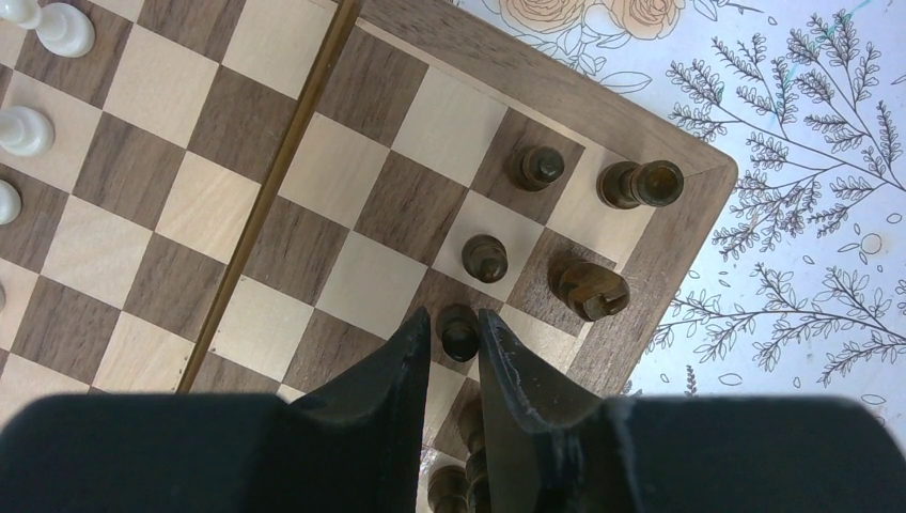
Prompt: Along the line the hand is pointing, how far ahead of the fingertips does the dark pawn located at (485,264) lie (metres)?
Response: 0.007 m

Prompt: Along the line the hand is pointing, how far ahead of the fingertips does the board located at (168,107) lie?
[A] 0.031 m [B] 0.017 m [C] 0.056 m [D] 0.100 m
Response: [C]

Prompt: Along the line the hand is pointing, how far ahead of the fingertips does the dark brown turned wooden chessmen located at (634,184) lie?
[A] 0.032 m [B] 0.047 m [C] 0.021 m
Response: [C]

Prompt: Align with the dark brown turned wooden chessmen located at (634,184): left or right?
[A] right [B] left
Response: [A]

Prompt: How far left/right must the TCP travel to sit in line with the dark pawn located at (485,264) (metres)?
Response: right 0.009 m

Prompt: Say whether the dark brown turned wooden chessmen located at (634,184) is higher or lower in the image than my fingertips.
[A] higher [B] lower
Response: [A]

